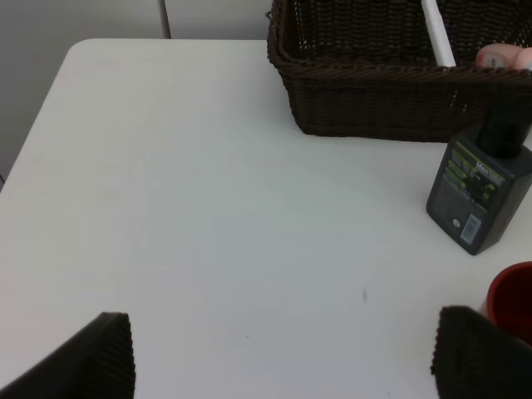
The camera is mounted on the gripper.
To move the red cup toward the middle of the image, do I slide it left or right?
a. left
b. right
a

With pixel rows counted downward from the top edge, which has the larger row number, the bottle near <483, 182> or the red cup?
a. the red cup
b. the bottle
a

